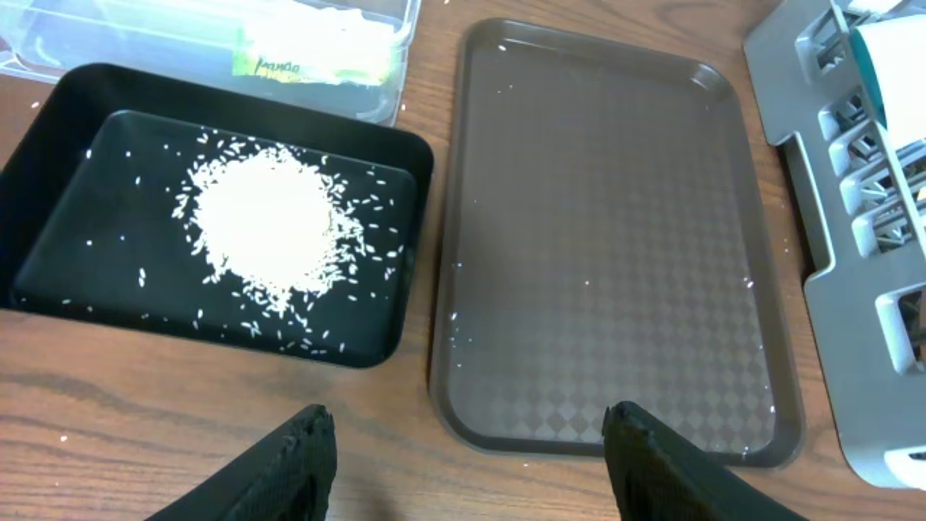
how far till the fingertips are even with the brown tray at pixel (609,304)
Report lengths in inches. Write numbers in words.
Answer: ten inches
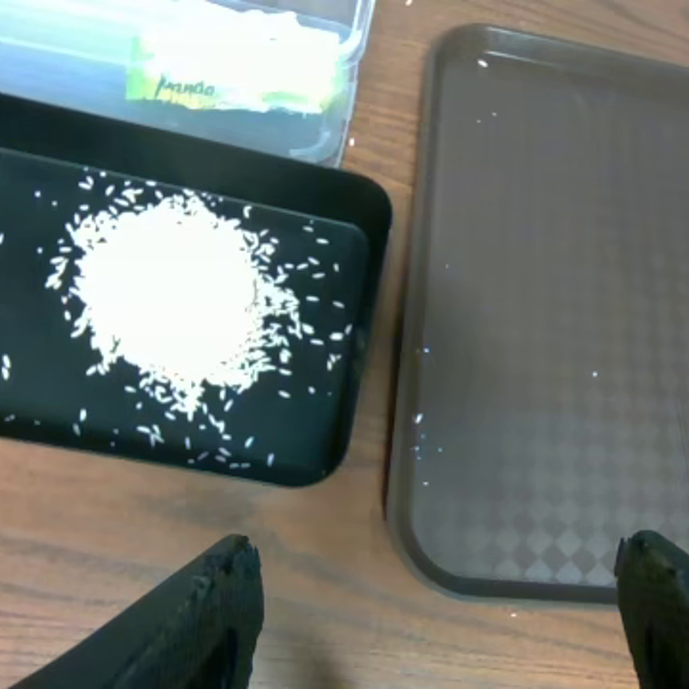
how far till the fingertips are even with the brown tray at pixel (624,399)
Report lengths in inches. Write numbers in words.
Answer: ten inches
